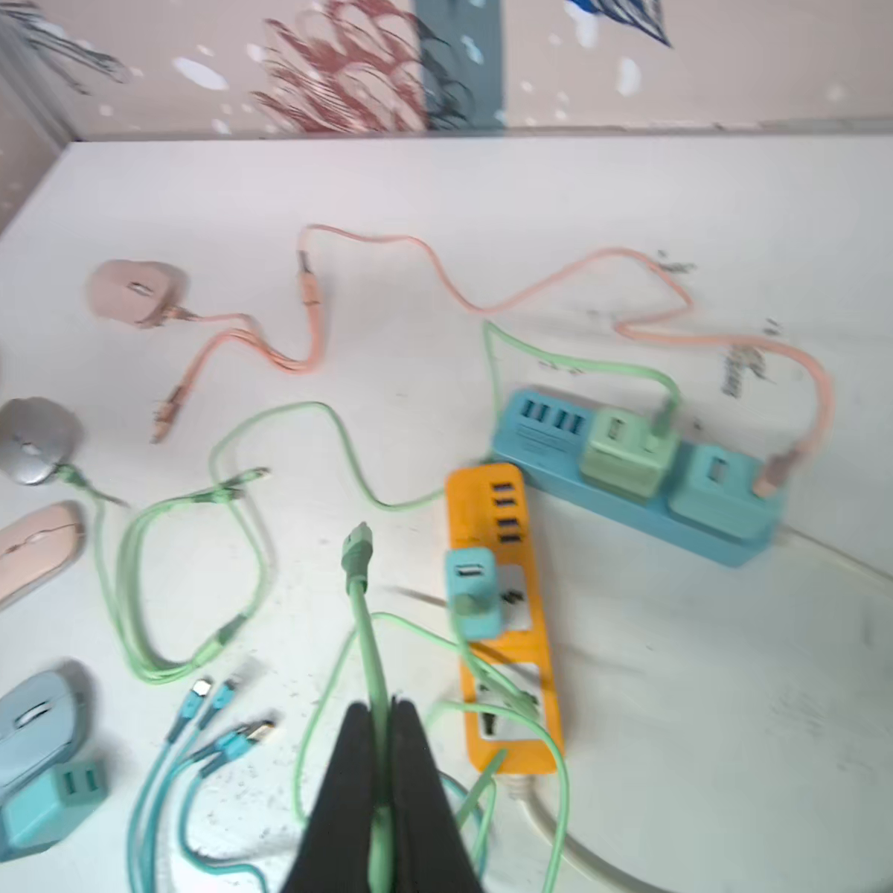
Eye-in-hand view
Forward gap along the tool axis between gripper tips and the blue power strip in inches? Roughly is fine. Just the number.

9

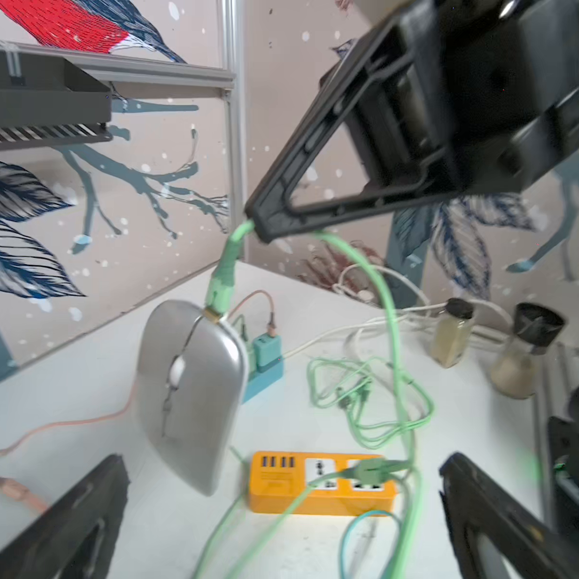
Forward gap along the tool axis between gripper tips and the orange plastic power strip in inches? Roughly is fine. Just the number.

7

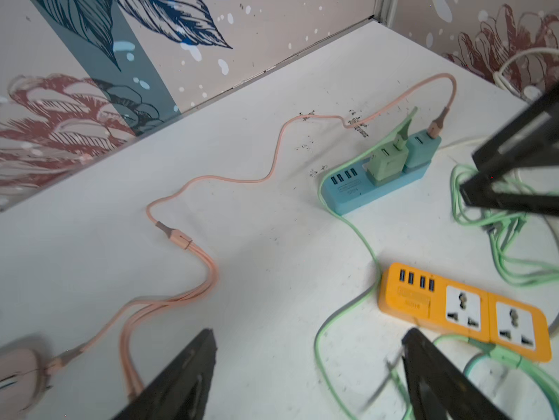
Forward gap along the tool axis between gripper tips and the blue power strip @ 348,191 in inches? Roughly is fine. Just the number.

9

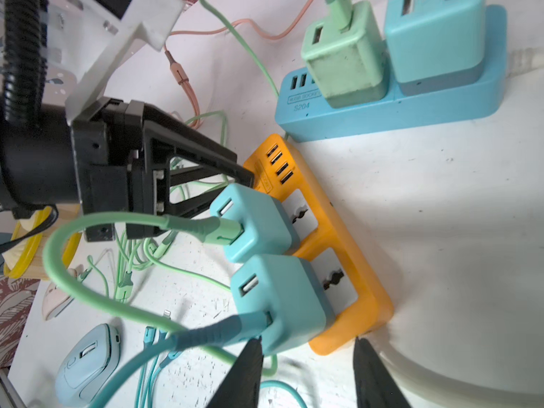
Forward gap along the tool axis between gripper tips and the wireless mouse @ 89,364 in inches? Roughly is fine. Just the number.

4

